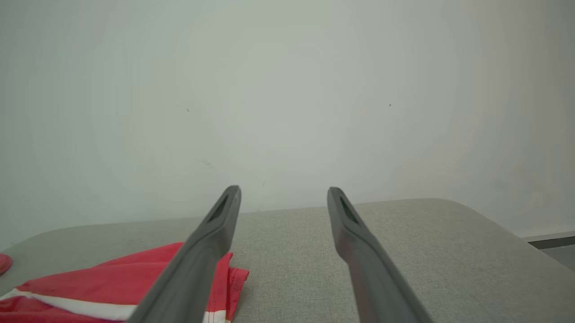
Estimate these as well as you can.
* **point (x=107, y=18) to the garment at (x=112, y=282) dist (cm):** 67.7
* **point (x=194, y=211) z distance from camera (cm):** 70.9
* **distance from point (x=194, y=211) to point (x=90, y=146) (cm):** 37.5
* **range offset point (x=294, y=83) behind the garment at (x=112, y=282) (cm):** 36.4
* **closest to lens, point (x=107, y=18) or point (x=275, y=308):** point (x=275, y=308)
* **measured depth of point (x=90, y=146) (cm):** 66.5
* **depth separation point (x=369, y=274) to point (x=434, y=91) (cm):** 52.6
